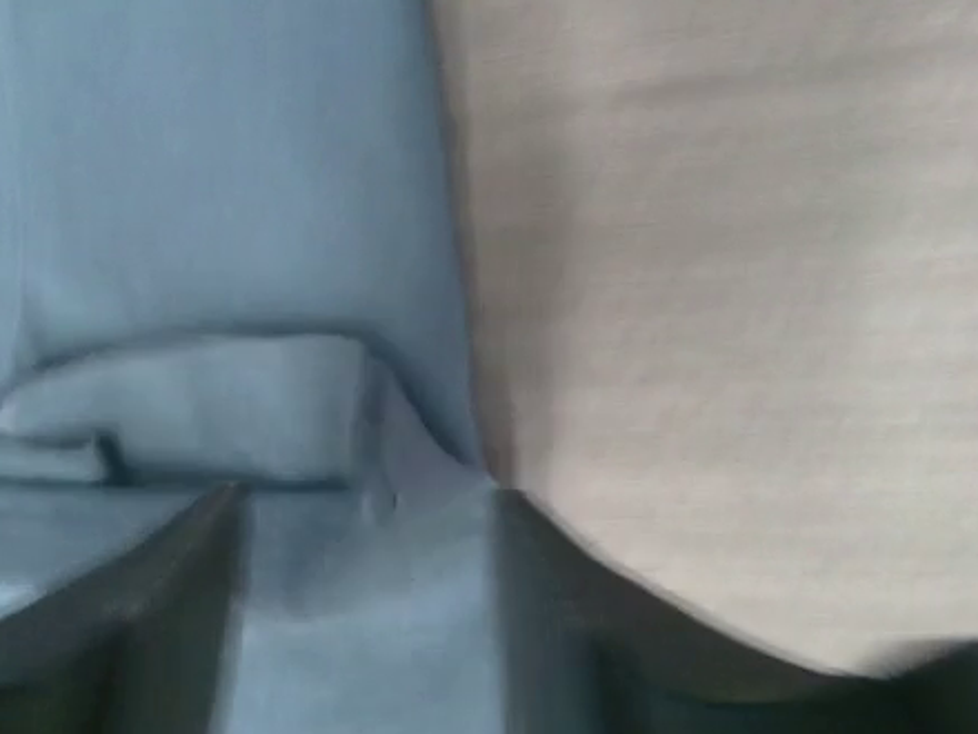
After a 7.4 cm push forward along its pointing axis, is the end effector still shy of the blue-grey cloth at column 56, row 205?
yes

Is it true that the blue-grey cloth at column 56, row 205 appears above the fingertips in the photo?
Yes.

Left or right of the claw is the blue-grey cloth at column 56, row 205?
I'd say left.

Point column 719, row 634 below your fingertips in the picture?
Yes.

